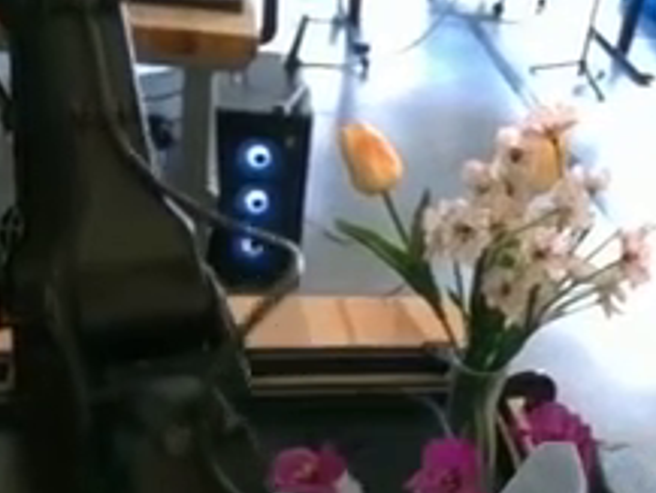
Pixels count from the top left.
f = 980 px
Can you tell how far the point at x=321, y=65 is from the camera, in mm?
About 4285mm.

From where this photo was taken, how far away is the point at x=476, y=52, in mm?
Approximately 4706mm.

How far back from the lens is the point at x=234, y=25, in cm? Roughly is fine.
Approximately 180cm.

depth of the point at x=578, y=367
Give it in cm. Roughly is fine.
249cm, roughly.

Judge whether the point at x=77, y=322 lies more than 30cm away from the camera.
Yes

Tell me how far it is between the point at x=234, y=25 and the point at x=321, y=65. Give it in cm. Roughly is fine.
Best guess: 252cm.

